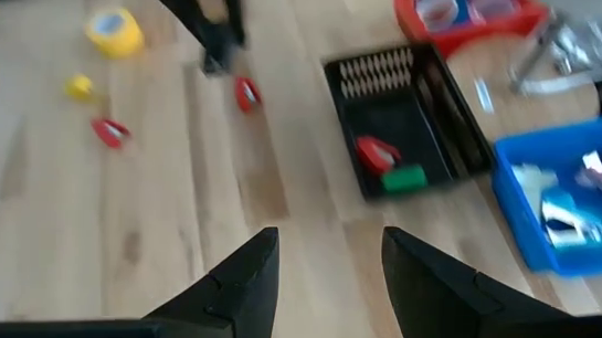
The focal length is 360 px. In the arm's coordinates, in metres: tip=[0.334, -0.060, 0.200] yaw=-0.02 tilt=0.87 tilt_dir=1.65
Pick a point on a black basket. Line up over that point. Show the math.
Black basket: at (399, 101)
Going straight down, the gripper lands at: (344, 325)
Offset right in the image ≈ 0.071 m
Offset up in the image ≈ 0.222 m
Image right, in the arm's axes = (cos(yaw), sin(yaw)) = (cos(-0.02), sin(-0.02)) = (1.000, -0.020)
Image up, in the arm's axes = (-sin(yaw), cos(yaw)) = (0.020, 1.000)
Move = offset right × image right + offset up × image up = 0.071 × (1.000, -0.020) + 0.222 × (0.020, 1.000) = (0.075, 0.221) m
Target = tip + move = (0.334, -0.060) + (0.075, 0.221) = (0.409, 0.161) m
Distance to move = √(0.075² + 0.221²) = 0.233 m
Lined up before the move (within 0.02 m)? 0.233 ≥ 0.02, so no
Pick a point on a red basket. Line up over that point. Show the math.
Red basket: at (519, 23)
Going straight down, the gripper lands at: (344, 325)
Offset right in the image ≈ 0.194 m
Offset up in the image ≈ 0.280 m
Image right, in the arm's axes = (cos(yaw), sin(yaw)) = (cos(-0.02), sin(-0.02)) = (1.000, -0.020)
Image up, in the arm's axes = (-sin(yaw), cos(yaw)) = (0.020, 1.000)
Move = offset right × image right + offset up × image up = 0.194 × (1.000, -0.020) + 0.280 × (0.020, 1.000) = (0.200, 0.276) m
Target = tip + move = (0.334, -0.060) + (0.200, 0.276) = (0.534, 0.216) m
Distance to move = √(0.200² + 0.276²) = 0.341 m
Lined up before the move (within 0.02 m)? 0.341 ≥ 0.02, so no
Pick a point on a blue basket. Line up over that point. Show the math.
Blue basket: at (551, 149)
Going straight down, the gripper lands at: (344, 325)
Offset right in the image ≈ 0.186 m
Offset up in the image ≈ 0.136 m
Image right, in the arm's axes = (cos(yaw), sin(yaw)) = (cos(-0.02), sin(-0.02)) = (1.000, -0.020)
Image up, in the arm's axes = (-sin(yaw), cos(yaw)) = (0.020, 1.000)
Move = offset right × image right + offset up × image up = 0.186 × (1.000, -0.020) + 0.136 × (0.020, 1.000) = (0.189, 0.132) m
Target = tip + move = (0.334, -0.060) + (0.189, 0.132) = (0.523, 0.072) m
Distance to move = √(0.189² + 0.132²) = 0.231 m
Lined up before the move (within 0.02 m)? 0.231 ≥ 0.02, so no
